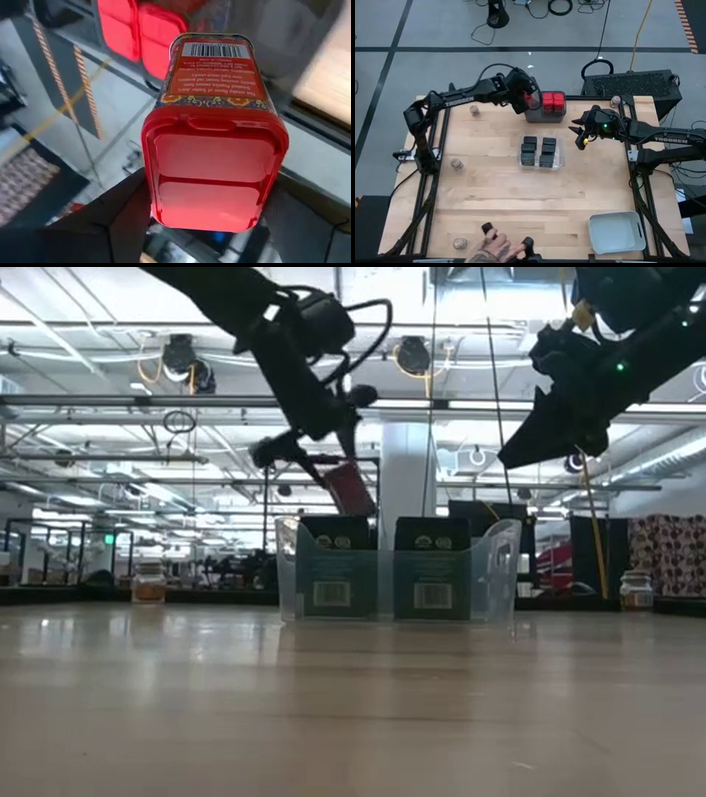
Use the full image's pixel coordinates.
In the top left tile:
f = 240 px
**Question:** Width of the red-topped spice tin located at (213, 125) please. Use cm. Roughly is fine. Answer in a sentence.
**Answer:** A grasp on the red-topped spice tin located at (213, 125) requires a jaw opening of about 4 centimeters.

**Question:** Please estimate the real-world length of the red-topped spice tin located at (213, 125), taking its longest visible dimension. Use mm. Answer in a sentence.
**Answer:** The estimate for the length of the red-topped spice tin located at (213, 125) is 93 millimeters.

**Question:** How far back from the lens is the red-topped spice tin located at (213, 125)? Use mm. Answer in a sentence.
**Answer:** The distance from the camera to the red-topped spice tin located at (213, 125) is 67 millimeters.

